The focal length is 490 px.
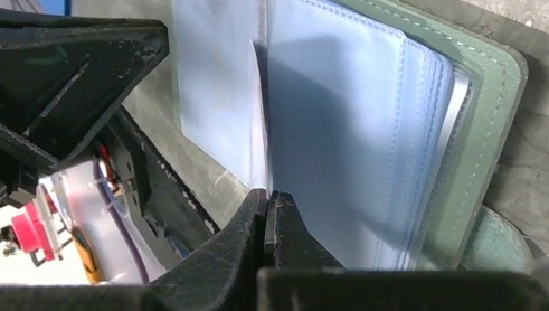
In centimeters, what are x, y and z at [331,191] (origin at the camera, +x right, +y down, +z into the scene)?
(1.8, 1.2, 15.6)

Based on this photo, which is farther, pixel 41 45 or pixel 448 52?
pixel 41 45

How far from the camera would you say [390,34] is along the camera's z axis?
11.5cm

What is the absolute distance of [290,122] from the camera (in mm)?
160

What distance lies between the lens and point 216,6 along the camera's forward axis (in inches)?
7.11

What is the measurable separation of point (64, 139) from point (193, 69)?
0.233 ft

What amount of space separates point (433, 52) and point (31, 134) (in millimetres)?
180

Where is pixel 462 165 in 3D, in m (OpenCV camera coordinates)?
(0.044, 0.002, 0.113)

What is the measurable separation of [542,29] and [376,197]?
64 mm

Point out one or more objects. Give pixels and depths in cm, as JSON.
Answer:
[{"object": "green cover", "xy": [485, 88], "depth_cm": 10.2}]

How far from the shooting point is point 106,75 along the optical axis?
22.3 cm

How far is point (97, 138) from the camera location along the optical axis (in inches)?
16.53

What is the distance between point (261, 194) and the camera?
0.14 meters

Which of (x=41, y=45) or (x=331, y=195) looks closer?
(x=331, y=195)

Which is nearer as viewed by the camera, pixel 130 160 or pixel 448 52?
pixel 448 52

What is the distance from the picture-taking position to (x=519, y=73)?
3.75 inches

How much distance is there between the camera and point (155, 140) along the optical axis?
32.8cm

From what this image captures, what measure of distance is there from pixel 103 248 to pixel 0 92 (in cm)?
53.3
